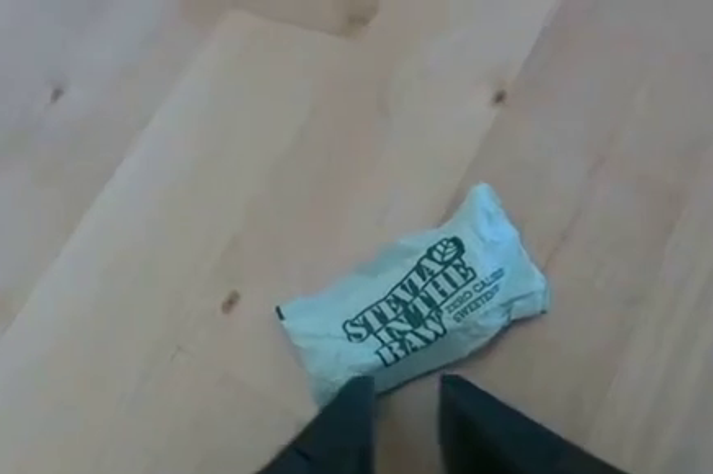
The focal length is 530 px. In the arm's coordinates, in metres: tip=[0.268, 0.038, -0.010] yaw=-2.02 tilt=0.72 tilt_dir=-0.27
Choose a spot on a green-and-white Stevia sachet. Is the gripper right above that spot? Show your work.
Green-and-white Stevia sachet: at (452, 283)
Where the gripper would land: (401, 392)
Error right in the picture ≈ 0.012 m
Error up in the picture ≈ 0.022 m
Picture right, in the arm's axes = (cos(yaw), sin(yaw)) = (cos(-2.02), sin(-2.02)) = (-0.434, -0.901)
Picture up, in the arm's axes = (-sin(yaw), cos(yaw)) = (0.901, -0.434)
Move = error right · picture right + error up · picture up = 0.012 · (-0.434, -0.901) + 0.022 · (0.901, -0.434) = (0.015, -0.020) m
New position = tip + move = (0.268, 0.038) + (0.015, -0.020) = (0.283, 0.018) m
Length of the move = √(0.015² + (-0.020)²) = 0.025 m
Lined up (within 0.02 m)? 0.025 ≥ 0.02, so no
